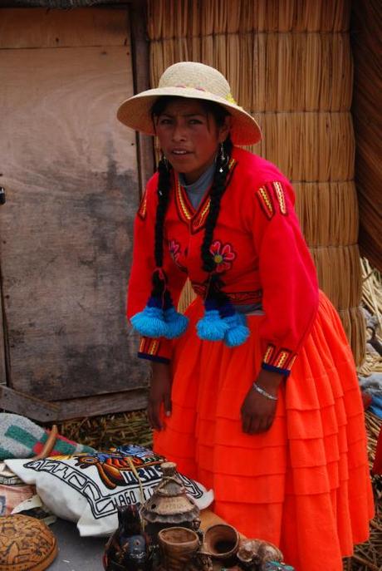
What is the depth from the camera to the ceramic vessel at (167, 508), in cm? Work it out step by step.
Edges: (168, 462), (153, 543)
Actual size parallel to the image plane ≈ 20.5 cm
Apparent size = √((168 - 153)² + (543 - 462)²) = 82 px
Focal length ≈ 690 px
Distance = focal length × actual size / apparent size = 690 × 20.5 / 82 = 172.5 cm
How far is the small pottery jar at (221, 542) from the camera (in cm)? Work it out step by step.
Edges: (222, 523), (222, 561)
Actual size parallel to the image plane ≈ 9.5 cm
Apparent size = 561 - 523 = 38 px
Distance = focal length × actual size / apparent size = 690 × 9.5 / 38 = 172.5 cm
